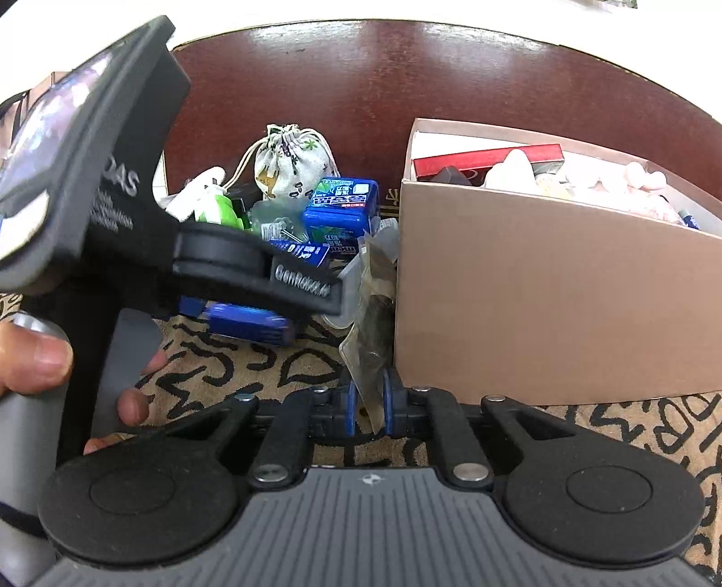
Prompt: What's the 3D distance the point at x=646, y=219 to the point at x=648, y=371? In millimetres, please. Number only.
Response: 103

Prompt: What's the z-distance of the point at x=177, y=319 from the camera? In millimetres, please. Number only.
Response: 226

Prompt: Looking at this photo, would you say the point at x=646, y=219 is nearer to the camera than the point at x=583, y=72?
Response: yes

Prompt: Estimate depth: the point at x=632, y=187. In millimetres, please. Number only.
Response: 190

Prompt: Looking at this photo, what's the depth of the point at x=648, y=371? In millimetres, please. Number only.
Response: 141

